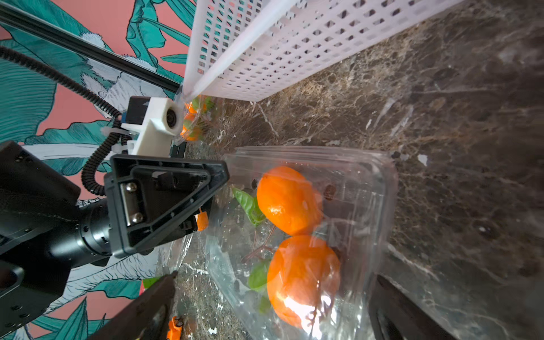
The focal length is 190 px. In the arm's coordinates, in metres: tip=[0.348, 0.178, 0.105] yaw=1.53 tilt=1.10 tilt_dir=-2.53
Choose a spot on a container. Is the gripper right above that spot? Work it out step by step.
Container: pixel (293, 284)
Going straight down, the gripper lands at: (334, 273)
Gap right in the picture ~ -0.020 m
Gap up in the picture ~ -0.007 m
Picture right, in the arm's axes = (cos(yaw), sin(yaw)) = (cos(1.53), sin(1.53)) = (0.041, 0.999)
Picture up, in the arm's axes = (-sin(yaw), cos(yaw)) = (-0.999, 0.041)
Move = gap right * picture right + gap up * picture up = -0.020 * (0.041, 0.999) + (-0.007) * (-0.999, 0.041) = (0.006, -0.020) m
New position = tip + move = (0.348, 0.178) + (0.006, -0.020) = (0.354, 0.158) m
Length of the move = sqrt(0.006**2 + (-0.020)**2) = 0.021 m
Lined up (within 0.02 m)? 0.021 >= 0.02, so no
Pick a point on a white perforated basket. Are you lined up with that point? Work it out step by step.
White perforated basket: pixel (325, 30)
Going straight down, the gripper lands at: (334, 273)
Gap right in the picture ~ 0.029 m (as if seen from straight overhead; perspective puts the point's pixel left of the landing spot)
Gap up in the picture ~ 0.157 m
Picture right, in the arm's axes = (cos(yaw), sin(yaw)) = (cos(1.53), sin(1.53)) = (0.041, 0.999)
Picture up, in the arm's axes = (-sin(yaw), cos(yaw)) = (-0.999, 0.041)
Move = gap right * picture right + gap up * picture up = 0.029 * (0.041, 0.999) + 0.157 * (-0.999, 0.041) = (-0.156, 0.035) m
New position = tip + move = (0.348, 0.178) + (-0.156, 0.035) = (0.192, 0.213) m
Length of the move = sqrt((-0.156)**2 + 0.035**2) = 0.160 m
Lined up (within 0.02 m)? 0.160 >= 0.02, so no
